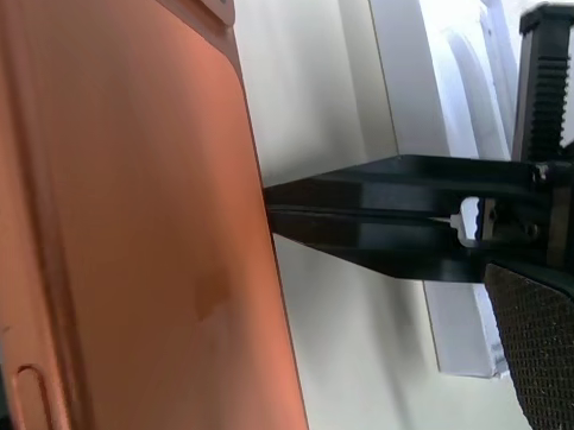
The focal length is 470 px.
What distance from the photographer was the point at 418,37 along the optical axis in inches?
7.81

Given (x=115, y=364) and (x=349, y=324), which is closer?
(x=115, y=364)

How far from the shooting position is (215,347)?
0.086 meters

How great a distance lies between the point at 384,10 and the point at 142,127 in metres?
0.166

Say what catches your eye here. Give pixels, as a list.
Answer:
- phone [138, 242]

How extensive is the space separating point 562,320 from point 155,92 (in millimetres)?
78

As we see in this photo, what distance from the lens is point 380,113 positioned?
0.203 m

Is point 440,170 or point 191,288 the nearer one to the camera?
point 191,288

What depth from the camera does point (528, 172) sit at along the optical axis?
0.434 feet

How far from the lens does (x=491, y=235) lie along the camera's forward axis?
0.458ft

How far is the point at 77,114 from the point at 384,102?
16.5cm

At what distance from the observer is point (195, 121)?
9.6 cm

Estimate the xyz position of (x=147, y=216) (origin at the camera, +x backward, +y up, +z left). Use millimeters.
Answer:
(-74, 0, 22)

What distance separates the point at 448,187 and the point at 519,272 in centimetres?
4.2

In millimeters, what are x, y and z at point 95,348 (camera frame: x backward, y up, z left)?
(-57, -17, 24)

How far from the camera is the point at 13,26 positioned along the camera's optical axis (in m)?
0.053

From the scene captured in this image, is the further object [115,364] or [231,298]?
[231,298]

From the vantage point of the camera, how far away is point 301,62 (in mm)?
172
